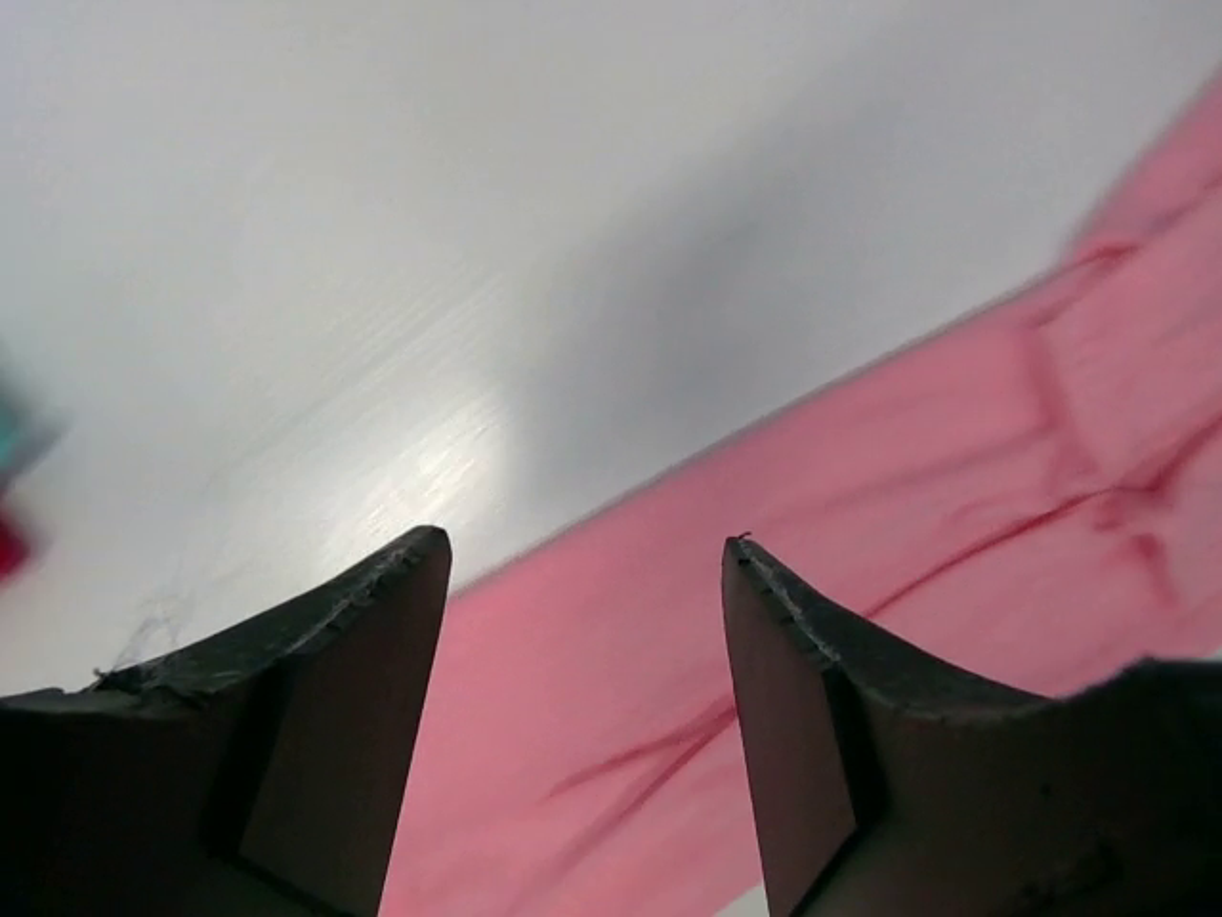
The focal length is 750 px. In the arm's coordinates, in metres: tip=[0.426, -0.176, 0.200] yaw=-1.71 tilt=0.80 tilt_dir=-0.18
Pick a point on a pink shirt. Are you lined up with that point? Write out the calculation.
Pink shirt: pixel (917, 554)
Where the gripper would land if it went straight down: (579, 467)
Offset right in the picture ~ 0.153 m
Offset up in the picture ~ -0.038 m
Picture right, in the arm's axes = (cos(yaw), sin(yaw)) = (cos(-1.71), sin(-1.71)) = (-0.139, -0.990)
Picture up, in the arm's axes = (-sin(yaw), cos(yaw)) = (0.990, -0.139)
Move = offset right * picture right + offset up * picture up = 0.153 * (-0.139, -0.990) + (-0.038) * (0.990, -0.139) = (-0.059, -0.146) m
Goal = tip + move = (0.426, -0.176) + (-0.059, -0.146) = (0.367, -0.322) m
Distance to move = sqrt((-0.059)**2 + (-0.146)**2) = 0.157 m
Lined up (within 0.02 m)? 0.157 >= 0.02, so no
